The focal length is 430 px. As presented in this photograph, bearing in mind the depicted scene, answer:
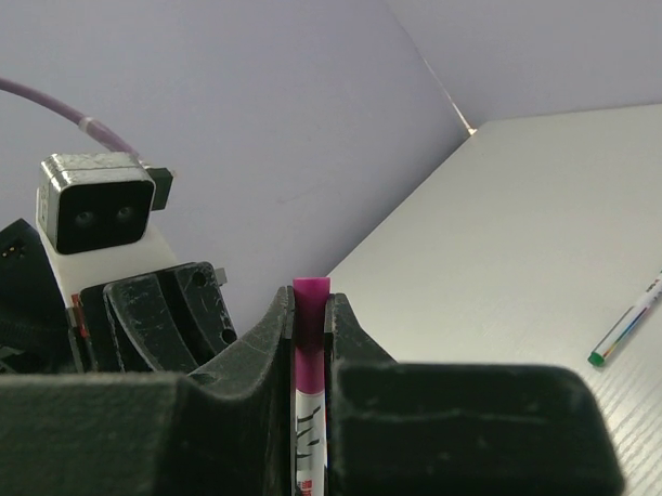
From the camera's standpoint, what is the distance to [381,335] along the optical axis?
1.789ft

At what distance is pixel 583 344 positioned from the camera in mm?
358

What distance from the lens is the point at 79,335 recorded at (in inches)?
7.47

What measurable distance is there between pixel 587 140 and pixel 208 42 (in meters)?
0.583

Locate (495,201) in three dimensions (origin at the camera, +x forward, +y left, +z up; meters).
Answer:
(0.601, -0.234, 0.065)

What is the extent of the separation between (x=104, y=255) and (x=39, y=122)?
0.540 meters

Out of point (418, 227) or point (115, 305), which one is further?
point (418, 227)

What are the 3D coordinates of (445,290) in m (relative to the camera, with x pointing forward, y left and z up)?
(0.528, -0.143, -0.053)

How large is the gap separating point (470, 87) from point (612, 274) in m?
0.500

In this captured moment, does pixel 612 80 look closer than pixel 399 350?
No

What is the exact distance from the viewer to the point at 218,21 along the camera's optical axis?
2.218 feet

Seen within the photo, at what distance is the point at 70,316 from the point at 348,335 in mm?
149

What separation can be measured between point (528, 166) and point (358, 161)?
0.308 meters

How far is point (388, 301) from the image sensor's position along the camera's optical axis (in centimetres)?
59.1

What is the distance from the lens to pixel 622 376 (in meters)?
0.320

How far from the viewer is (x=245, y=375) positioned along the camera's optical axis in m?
0.077

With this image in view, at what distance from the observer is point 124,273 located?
0.208m

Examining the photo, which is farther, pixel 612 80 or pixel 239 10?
pixel 239 10

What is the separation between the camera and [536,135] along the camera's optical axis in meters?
0.659

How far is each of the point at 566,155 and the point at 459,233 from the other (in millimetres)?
176

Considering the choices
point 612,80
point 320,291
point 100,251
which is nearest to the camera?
point 320,291

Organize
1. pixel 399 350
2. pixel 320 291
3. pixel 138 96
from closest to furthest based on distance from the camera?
pixel 320 291, pixel 399 350, pixel 138 96

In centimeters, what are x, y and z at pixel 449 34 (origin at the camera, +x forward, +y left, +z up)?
(71.3, -20.0, 36.1)
